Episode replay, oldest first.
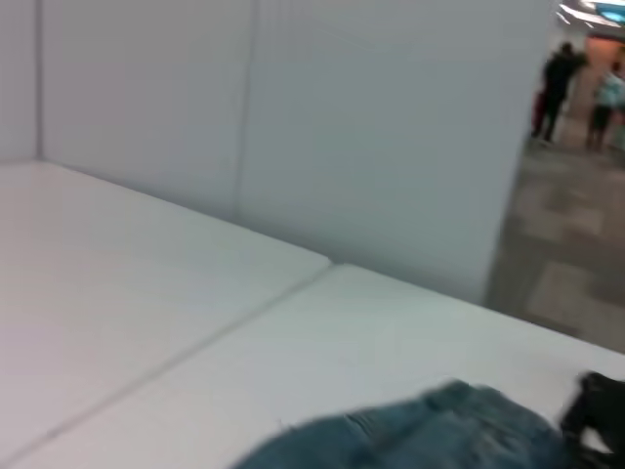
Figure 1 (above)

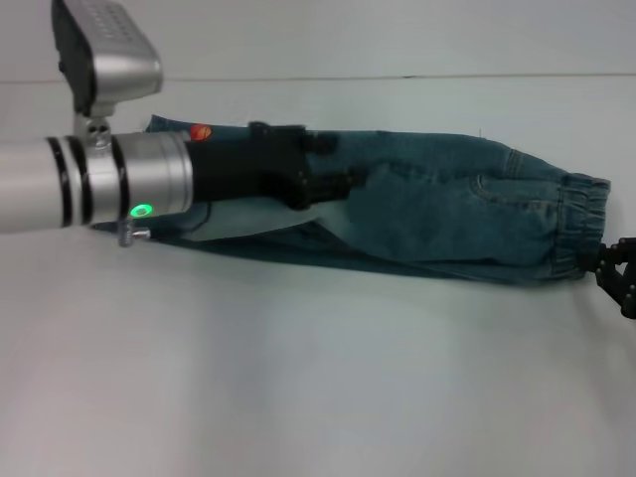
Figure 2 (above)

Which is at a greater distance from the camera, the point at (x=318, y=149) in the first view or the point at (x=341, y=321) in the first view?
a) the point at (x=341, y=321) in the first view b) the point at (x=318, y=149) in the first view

b)

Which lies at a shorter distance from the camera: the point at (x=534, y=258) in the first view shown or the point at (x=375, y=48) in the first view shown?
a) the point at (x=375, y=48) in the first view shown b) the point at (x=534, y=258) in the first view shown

a)

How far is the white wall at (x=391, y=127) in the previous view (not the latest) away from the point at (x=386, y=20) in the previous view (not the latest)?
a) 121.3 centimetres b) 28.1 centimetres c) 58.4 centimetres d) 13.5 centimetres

d)

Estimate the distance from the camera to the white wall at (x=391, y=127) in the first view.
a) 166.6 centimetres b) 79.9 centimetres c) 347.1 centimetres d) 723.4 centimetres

b)

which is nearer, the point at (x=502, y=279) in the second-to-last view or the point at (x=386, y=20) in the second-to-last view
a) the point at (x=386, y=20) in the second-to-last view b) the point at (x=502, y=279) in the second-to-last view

a)

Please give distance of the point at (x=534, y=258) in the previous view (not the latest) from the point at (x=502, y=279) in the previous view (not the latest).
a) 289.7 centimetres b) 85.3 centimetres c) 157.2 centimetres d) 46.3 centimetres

d)

